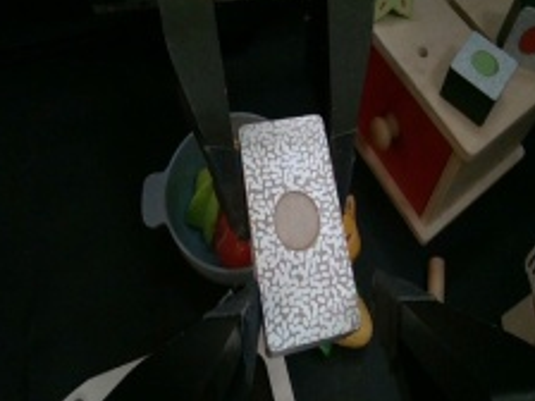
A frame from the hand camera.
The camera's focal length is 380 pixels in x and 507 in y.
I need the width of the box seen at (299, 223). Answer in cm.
About 3.6 centimetres, judging by the image.
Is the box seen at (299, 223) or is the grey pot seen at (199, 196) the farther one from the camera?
Probably the grey pot.
